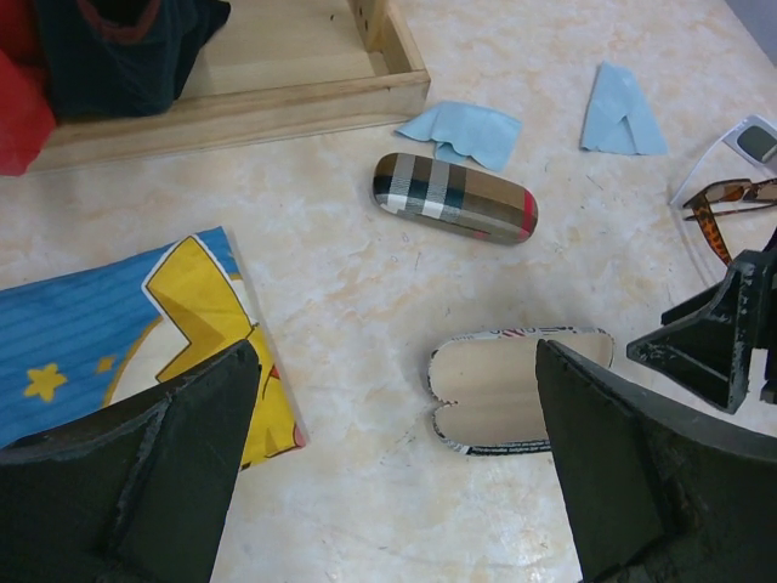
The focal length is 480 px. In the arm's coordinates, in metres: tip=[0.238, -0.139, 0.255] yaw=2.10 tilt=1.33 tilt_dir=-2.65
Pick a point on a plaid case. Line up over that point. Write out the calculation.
Plaid case: at (465, 201)
Where the gripper would land: (348, 453)
Error right in the picture ≈ 0.091 m
Error up in the picture ≈ 0.212 m
Picture right, in the arm's axes = (cos(yaw), sin(yaw)) = (cos(2.10), sin(2.10)) = (-0.505, 0.863)
Picture up, in the arm's axes = (-sin(yaw), cos(yaw)) = (-0.863, -0.505)
Move = error right × picture right + error up × picture up = 0.091 × (-0.505, 0.863) + 0.212 × (-0.863, -0.505) = (-0.229, -0.029) m
Target = tip + move = (0.238, -0.139) + (-0.229, -0.029) = (0.009, -0.168) m
Distance to move = √((-0.229)² + (-0.029)²) = 0.231 m
Lined up before the move (within 0.02 m)? 0.231 ≥ 0.02, so no
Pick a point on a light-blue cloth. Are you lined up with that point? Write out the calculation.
Light-blue cloth: at (465, 130)
Where the gripper would land: (348, 453)
Error right in the picture ≈ 0.105 m
Error up in the picture ≈ 0.322 m
Picture right, in the arm's axes = (cos(yaw), sin(yaw)) = (cos(2.10), sin(2.10)) = (-0.505, 0.863)
Picture up, in the arm's axes = (-sin(yaw), cos(yaw)) = (-0.863, -0.505)
Move = error right × picture right + error up × picture up = 0.105 × (-0.505, 0.863) + 0.322 × (-0.863, -0.505) = (-0.331, -0.072) m
Target = tip + move = (0.238, -0.139) + (-0.331, -0.072) = (-0.093, -0.211) m
Distance to move = √((-0.331)² + (-0.072)²) = 0.339 m
Lined up (within 0.02 m)? 0.339 ≥ 0.02, so no
